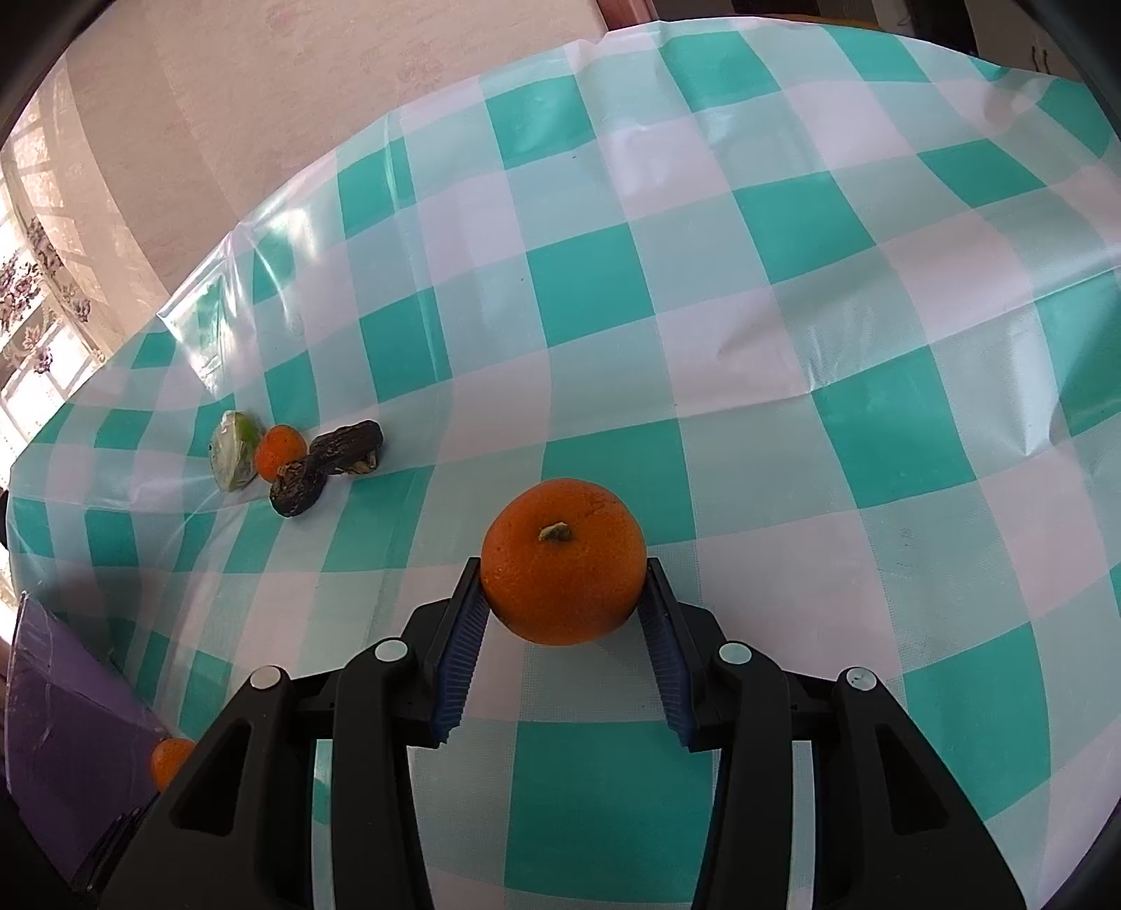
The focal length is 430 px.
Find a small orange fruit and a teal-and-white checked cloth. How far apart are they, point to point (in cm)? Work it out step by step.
Small orange fruit: at (562, 573), depth ≈ 9.6 cm
Teal-and-white checked cloth: at (788, 285), depth ≈ 16.2 cm
Offset in the image plane ≈ 14.5 cm
Depth offset = 16.2 − 9.6 = 6.6 cm
Total distance = √(offset in the image plane² + depth offset²) = √(14.5² + 6.6²) = 15.9 cm
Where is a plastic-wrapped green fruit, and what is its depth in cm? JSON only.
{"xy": [235, 437], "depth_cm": 25.0}
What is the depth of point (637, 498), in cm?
15.2
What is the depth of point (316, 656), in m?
0.151
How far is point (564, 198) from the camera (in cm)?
20.0
